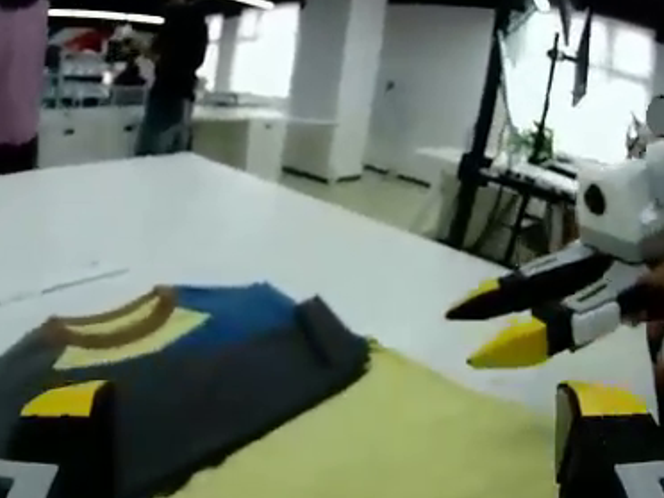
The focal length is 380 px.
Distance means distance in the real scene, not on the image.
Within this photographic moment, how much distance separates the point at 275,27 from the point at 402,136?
8.106 ft

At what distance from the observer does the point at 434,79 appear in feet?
14.572

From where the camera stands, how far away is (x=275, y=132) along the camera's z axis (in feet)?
10.203

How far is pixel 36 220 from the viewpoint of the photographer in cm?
46.5

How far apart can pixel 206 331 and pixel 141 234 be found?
10.02 inches

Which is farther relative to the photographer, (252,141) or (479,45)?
(479,45)

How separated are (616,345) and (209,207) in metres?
0.669

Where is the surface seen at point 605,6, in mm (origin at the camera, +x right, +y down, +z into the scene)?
(3259, -2810, 2893)

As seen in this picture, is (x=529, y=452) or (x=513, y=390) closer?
(x=529, y=452)

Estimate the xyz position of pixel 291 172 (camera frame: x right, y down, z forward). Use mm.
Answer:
(-472, -898, 4379)

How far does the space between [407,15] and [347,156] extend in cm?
221.5

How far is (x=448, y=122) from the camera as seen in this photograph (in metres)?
4.461

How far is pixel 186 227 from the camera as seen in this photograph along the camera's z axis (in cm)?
54.4

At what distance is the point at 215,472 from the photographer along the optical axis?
0.194 meters

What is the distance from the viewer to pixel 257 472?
202mm

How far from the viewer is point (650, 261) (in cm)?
19.3

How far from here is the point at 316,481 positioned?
0.203 meters

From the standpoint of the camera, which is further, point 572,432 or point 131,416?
point 131,416

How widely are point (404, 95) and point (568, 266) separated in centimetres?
496.7

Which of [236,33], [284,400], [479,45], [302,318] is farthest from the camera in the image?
[236,33]

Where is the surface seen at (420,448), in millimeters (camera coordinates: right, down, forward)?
(62, 142, 237)

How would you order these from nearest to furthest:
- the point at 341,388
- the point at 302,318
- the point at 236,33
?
the point at 341,388
the point at 302,318
the point at 236,33

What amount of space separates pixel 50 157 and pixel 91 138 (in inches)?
11.51
